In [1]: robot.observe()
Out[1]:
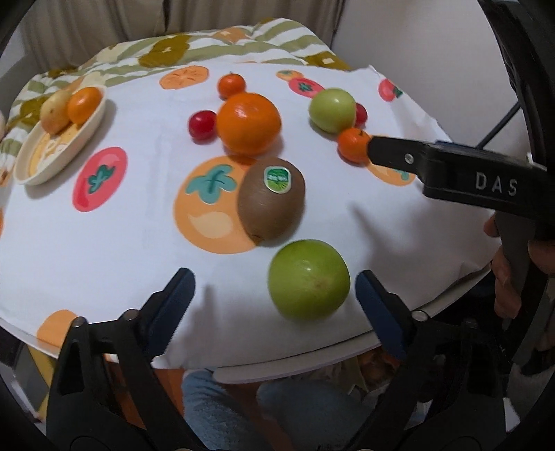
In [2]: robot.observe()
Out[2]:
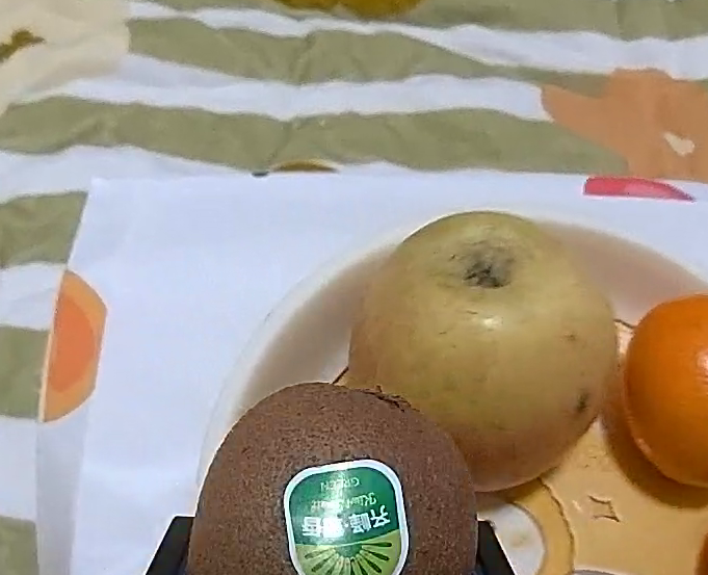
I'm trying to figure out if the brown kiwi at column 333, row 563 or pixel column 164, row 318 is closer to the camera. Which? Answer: brown kiwi at column 333, row 563
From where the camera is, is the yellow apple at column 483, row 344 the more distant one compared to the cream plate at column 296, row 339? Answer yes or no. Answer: no
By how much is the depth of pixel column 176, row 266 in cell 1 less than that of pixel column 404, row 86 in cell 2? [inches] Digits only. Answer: 18.0
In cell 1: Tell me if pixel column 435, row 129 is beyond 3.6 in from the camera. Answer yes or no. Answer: yes
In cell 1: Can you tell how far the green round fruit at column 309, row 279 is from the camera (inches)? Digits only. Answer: 4.3
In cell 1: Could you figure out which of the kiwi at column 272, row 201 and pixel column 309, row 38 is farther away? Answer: pixel column 309, row 38
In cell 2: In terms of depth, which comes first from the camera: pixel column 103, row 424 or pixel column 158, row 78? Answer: pixel column 103, row 424
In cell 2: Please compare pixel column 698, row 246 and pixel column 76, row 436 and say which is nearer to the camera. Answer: pixel column 76, row 436
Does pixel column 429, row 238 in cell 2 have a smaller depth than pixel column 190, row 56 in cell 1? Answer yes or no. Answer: yes
